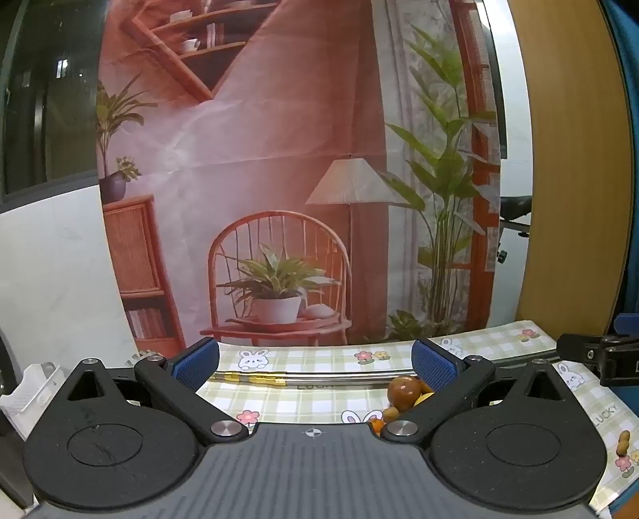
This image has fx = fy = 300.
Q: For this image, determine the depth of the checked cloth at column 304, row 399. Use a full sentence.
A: From the look of it, the checked cloth at column 304, row 399 is 53.3 centimetres from the camera.
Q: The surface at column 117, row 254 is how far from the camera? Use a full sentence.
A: The distance from the camera to the surface at column 117, row 254 is 78.2 centimetres.
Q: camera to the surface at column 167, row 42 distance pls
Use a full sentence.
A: The camera depth at the surface at column 167, row 42 is 59.6 centimetres.
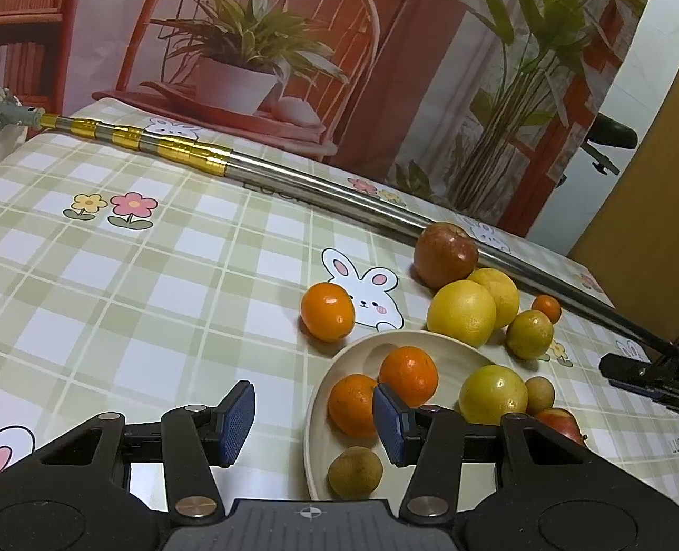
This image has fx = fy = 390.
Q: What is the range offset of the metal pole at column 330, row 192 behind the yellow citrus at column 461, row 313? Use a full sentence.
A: Seen from the camera, the metal pole at column 330, row 192 lies further off than the yellow citrus at column 461, row 313 by about 11.3 centimetres.
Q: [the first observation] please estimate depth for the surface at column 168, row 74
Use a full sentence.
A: The distance from the camera to the surface at column 168, row 74 is 63.2 centimetres.
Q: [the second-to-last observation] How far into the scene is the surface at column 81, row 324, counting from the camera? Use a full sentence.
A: The camera depth at the surface at column 81, row 324 is 101.6 centimetres.
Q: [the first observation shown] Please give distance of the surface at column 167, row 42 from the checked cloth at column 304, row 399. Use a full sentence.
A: Measured in 3D, the distance from the surface at column 167, row 42 to the checked cloth at column 304, row 399 is 99.5 centimetres.
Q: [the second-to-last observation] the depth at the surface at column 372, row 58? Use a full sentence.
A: The distance between the lens and the surface at column 372, row 58 is 64.8 centimetres.
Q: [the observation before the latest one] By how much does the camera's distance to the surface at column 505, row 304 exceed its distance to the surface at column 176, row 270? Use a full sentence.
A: With the surface at column 176, row 270 set to zero depth, the surface at column 505, row 304 sits at 34.2 centimetres.
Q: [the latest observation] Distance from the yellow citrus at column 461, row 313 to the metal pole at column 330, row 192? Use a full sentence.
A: The distance of the metal pole at column 330, row 192 from the yellow citrus at column 461, row 313 is about 18.9 centimetres.
